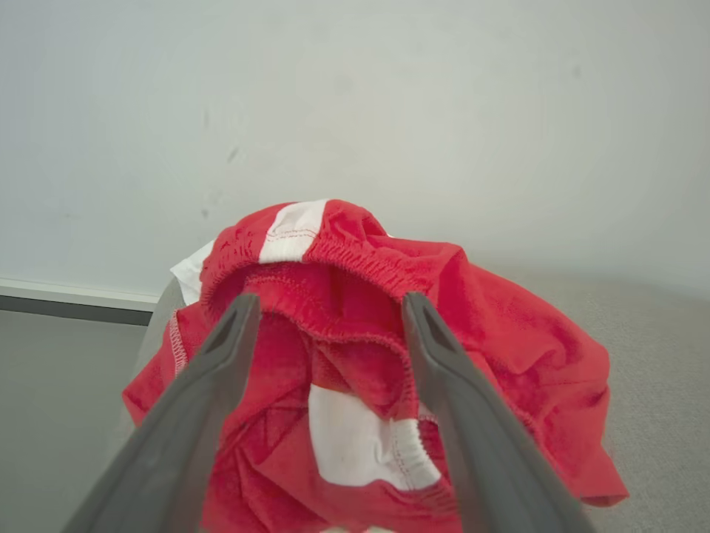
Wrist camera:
How far is it from the surface at (95, 23) over to the surface at (24, 45)? About 8.2 cm.
How far is it from the surface at (470, 130) over to the surface at (689, 424)? About 35.0 cm.
How far is it from the surface at (40, 257) over to the surface at (432, 24)? About 60.2 cm.
Depth to the surface at (432, 24), please. 36.7 cm.
Depth reading at the surface at (24, 45)? It's roughly 34.9 cm from the lens.
how much deeper in the frame is the surface at (458, 191) than the surface at (689, 424) The surface at (458, 191) is farther by 22.3 cm.
